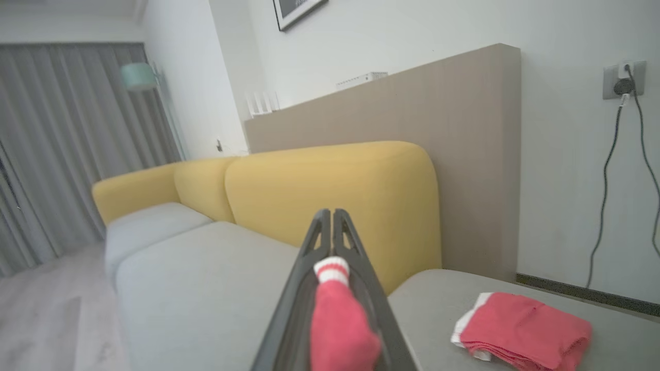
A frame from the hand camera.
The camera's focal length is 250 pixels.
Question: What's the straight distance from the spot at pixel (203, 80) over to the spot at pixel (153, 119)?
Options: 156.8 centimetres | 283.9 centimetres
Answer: 156.8 centimetres

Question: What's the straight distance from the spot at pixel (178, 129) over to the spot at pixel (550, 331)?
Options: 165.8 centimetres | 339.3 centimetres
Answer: 339.3 centimetres

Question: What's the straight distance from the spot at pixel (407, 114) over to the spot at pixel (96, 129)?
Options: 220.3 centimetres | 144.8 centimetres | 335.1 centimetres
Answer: 335.1 centimetres

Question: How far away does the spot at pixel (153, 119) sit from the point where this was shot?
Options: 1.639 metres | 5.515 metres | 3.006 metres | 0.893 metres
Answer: 3.006 metres

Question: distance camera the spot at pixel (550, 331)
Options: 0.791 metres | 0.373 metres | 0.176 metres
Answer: 0.373 metres

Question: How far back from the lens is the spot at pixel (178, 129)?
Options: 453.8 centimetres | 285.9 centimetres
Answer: 285.9 centimetres

